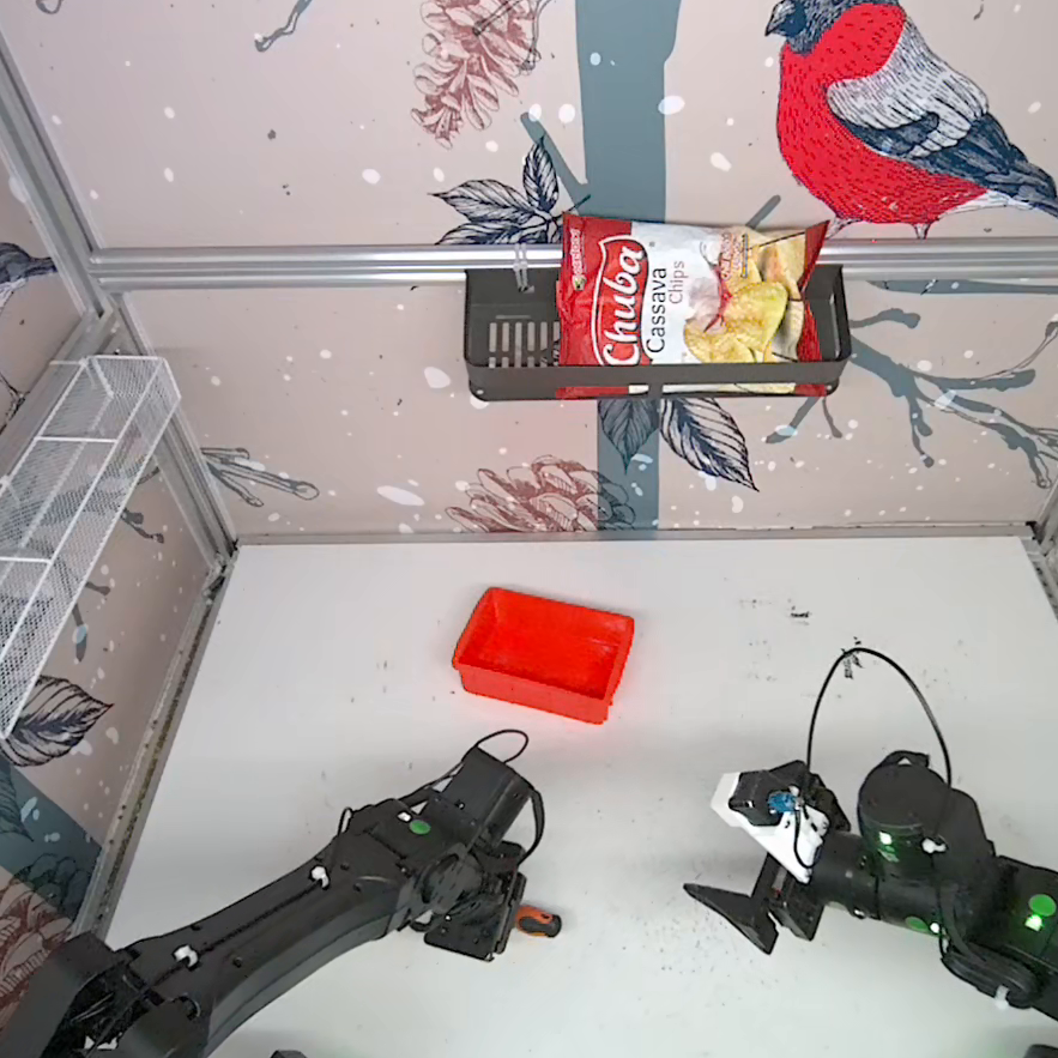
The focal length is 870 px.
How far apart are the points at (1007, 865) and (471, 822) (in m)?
0.39
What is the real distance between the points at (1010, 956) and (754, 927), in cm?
17.4
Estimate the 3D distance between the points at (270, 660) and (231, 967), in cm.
67.6
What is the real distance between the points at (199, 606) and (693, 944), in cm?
80.9
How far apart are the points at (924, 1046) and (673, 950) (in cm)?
24.2
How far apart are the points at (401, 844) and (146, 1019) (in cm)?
19.3
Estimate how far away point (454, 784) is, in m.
0.69
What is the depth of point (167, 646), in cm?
115.5
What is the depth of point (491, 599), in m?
1.09
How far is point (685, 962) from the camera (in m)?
0.86
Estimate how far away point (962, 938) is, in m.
0.56
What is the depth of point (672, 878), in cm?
91.0
